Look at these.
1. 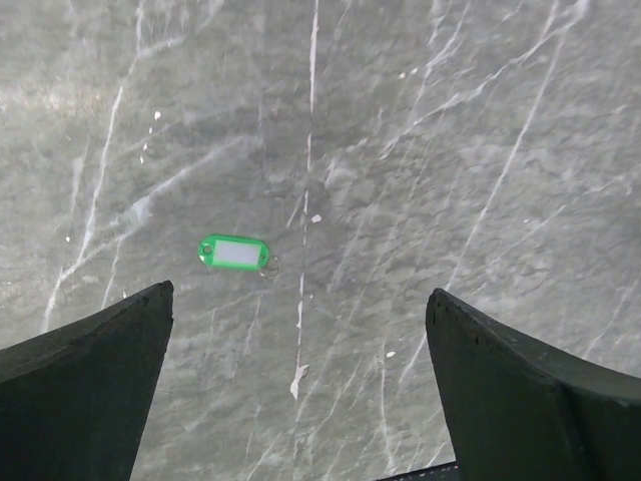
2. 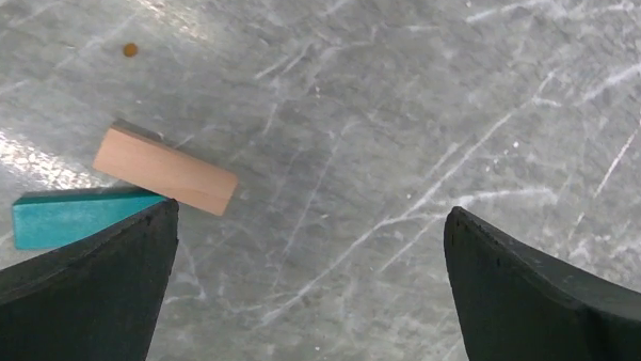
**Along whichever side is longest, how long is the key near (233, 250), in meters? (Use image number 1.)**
0.050 metres.

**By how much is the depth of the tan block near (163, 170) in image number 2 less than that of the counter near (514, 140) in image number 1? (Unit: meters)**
0.111 metres.

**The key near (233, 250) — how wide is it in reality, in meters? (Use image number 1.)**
0.024 metres.

